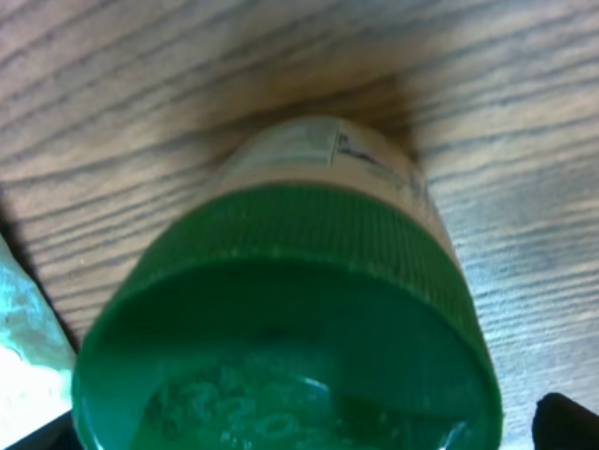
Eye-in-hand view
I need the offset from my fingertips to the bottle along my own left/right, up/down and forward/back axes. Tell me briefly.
1 centimetre left, 3 centimetres up and 2 centimetres back in the hand's frame.
